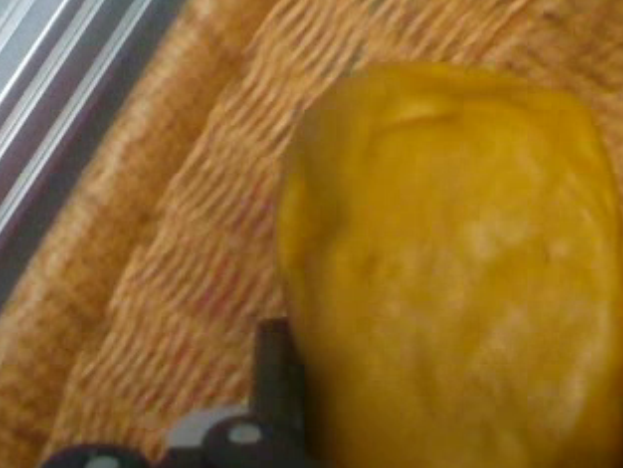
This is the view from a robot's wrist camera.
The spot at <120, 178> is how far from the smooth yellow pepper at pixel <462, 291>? 12cm
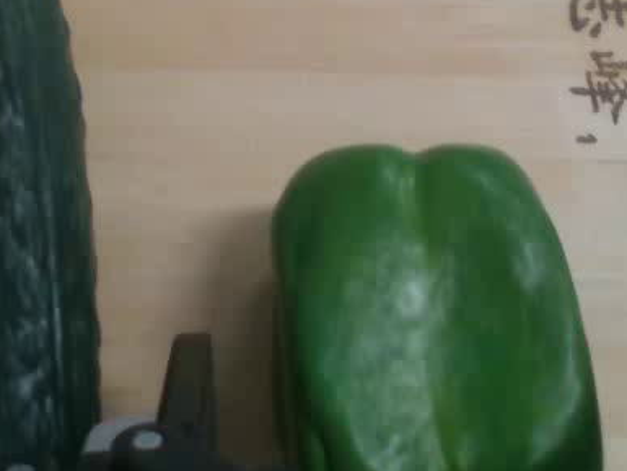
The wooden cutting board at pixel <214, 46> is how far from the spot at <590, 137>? 11cm
